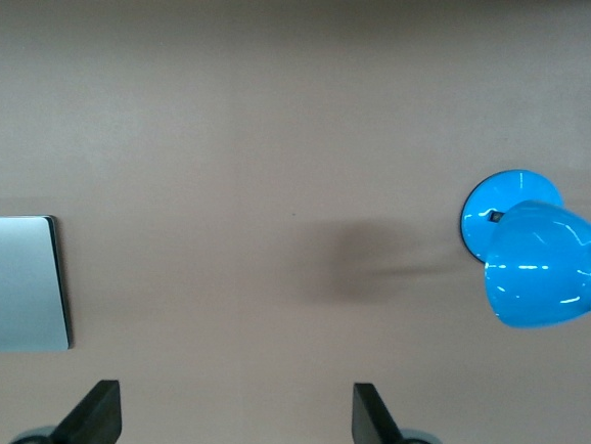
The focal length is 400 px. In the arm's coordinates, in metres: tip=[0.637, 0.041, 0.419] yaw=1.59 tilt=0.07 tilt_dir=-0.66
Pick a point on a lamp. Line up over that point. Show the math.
Lamp: pixel (533, 245)
Where the gripper would land: (268, 239)
Offset right in the image: about 0.231 m
Offset up in the image: about 0.030 m
Image right, in the arm's axes = (cos(yaw), sin(yaw)) = (cos(1.59), sin(1.59)) = (-0.019, 1.000)
Image up, in the arm's axes = (-sin(yaw), cos(yaw)) = (-1.000, -0.019)
Move = offset right * image right + offset up * image up = 0.231 * (-0.019, 1.000) + 0.030 * (-1.000, -0.019) = (-0.034, 0.230) m
Target = tip + move = (0.637, 0.041) + (-0.034, 0.230) = (0.603, 0.271) m
Distance to move = sqrt((-0.034)^2 + 0.230^2) = 0.232 m
Already lined up (within 0.02 m)? 0.232 >= 0.02, so no
